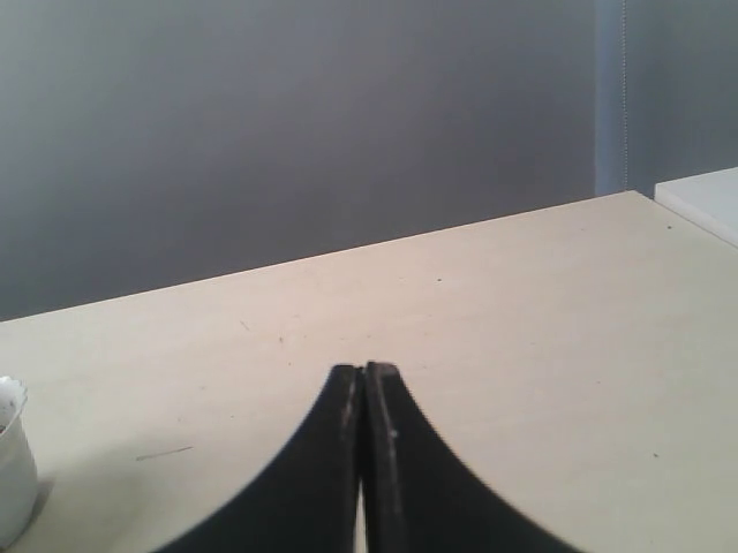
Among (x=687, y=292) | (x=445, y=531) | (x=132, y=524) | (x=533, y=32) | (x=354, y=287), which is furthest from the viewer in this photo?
(x=533, y=32)

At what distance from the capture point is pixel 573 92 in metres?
0.903

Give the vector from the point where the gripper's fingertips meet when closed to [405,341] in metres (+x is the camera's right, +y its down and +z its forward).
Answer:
(0.034, 0.048, 0.383)

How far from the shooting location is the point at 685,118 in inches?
36.61

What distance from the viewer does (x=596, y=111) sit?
3.013 ft

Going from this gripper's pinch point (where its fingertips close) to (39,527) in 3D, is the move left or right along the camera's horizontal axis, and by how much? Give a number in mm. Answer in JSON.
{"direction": "left", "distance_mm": 226}

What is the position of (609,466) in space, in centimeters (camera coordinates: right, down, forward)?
(14.7, 13.1, 34.8)

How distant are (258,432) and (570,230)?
0.396m

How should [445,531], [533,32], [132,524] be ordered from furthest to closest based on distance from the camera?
[533,32] > [132,524] > [445,531]

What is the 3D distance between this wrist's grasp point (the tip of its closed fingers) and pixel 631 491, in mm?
280

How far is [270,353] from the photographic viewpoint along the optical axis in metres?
0.532

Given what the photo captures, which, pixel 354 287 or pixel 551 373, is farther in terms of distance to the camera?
pixel 354 287

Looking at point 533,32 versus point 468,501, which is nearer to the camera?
point 468,501

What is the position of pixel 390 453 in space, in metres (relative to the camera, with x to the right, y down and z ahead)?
(0.003, 0.029, 0.082)

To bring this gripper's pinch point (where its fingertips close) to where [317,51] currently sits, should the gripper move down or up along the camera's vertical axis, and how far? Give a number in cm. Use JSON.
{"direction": "up", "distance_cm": 32.6}

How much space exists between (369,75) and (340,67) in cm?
4.5

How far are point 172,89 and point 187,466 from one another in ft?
1.951

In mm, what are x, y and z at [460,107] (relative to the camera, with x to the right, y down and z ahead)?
(146, -225, 890)

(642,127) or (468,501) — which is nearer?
(468,501)

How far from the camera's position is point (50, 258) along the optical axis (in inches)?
36.20

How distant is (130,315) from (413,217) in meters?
0.474

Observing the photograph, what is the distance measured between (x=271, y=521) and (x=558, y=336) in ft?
1.441

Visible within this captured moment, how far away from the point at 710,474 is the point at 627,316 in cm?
16.5

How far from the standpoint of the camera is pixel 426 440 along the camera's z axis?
0.280 ft

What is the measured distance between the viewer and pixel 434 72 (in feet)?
2.838

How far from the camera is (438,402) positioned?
1.398 ft

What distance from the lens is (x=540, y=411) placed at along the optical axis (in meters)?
0.398
